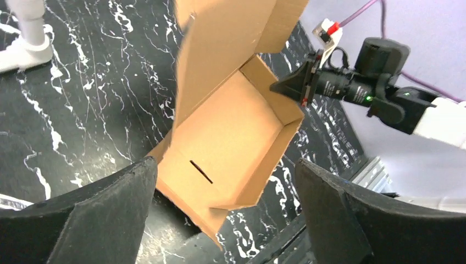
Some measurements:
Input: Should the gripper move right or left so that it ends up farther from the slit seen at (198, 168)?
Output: right
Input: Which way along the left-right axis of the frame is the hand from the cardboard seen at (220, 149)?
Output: right
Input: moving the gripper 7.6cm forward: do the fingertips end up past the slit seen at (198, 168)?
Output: no
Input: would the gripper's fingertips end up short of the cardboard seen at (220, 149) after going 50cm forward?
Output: no
